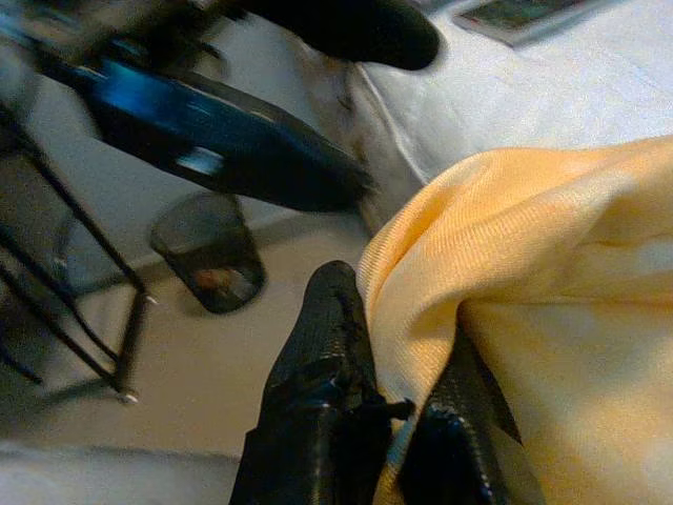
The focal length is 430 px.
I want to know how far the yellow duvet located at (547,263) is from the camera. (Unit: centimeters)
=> 6.7 centimetres
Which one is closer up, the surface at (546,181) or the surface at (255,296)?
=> the surface at (546,181)
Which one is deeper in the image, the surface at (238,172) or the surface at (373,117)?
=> the surface at (373,117)
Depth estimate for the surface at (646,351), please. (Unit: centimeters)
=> 8.2 centimetres
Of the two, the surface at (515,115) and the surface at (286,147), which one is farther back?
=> the surface at (515,115)
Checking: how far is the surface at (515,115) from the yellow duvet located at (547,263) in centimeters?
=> 38.3 centimetres
